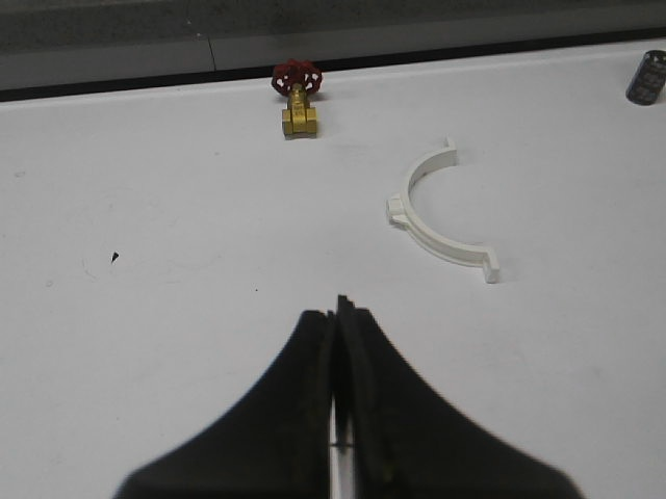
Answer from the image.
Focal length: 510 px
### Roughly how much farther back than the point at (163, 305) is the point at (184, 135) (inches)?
4.8 in.

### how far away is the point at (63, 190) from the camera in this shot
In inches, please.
18.5 in.

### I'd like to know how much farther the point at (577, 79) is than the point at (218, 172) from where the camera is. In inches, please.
2.9 in.

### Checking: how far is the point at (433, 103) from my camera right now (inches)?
21.1 in.

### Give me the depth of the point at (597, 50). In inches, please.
23.1 in.

